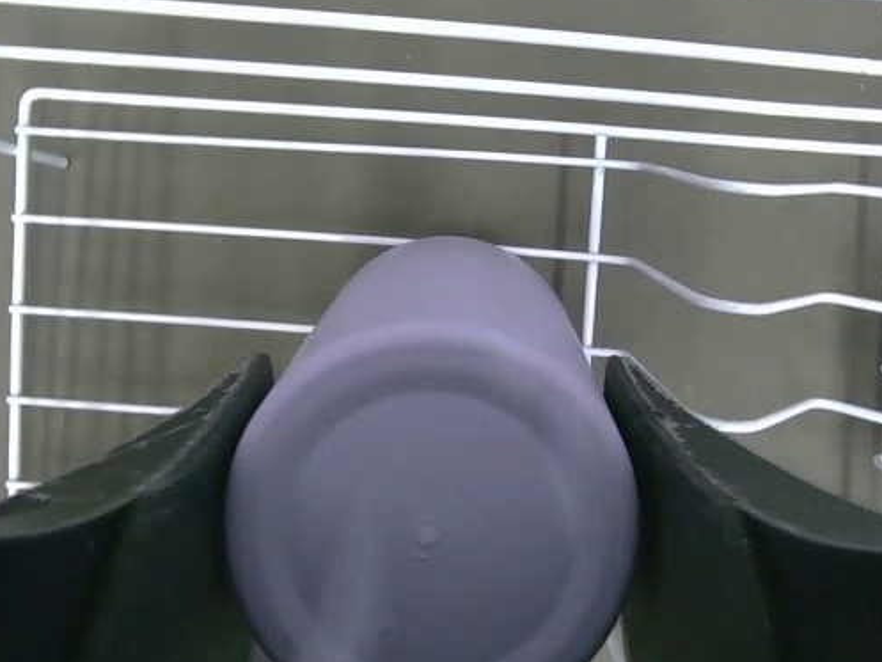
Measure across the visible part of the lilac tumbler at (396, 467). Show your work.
True size ~ 5.6 cm
Edges: (233, 467), (630, 467)
Size in the image = 630 - 233 = 397 px
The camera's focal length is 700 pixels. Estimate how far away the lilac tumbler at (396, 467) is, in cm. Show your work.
Distance = focal length * true size / size in the image = 700 * 5.6 / 397 = 9.9 cm
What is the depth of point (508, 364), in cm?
9.6
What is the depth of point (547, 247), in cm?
25.0
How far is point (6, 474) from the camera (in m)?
0.250
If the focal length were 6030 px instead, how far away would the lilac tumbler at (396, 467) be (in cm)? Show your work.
Distance = focal length * true size / size in the image = 6030 * 5.6 / 397 = 85.1 cm
